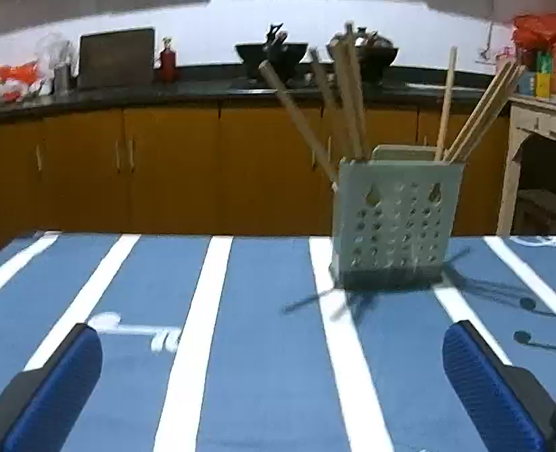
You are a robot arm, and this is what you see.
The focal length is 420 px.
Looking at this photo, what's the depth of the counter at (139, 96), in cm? About 148.6 cm.
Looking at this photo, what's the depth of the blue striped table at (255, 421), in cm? About 27.6 cm.
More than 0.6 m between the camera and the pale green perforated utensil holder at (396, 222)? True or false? False.
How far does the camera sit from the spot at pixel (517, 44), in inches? About 72.2 in.
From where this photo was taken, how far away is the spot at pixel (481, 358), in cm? About 9.5 cm.
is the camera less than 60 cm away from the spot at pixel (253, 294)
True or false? True.
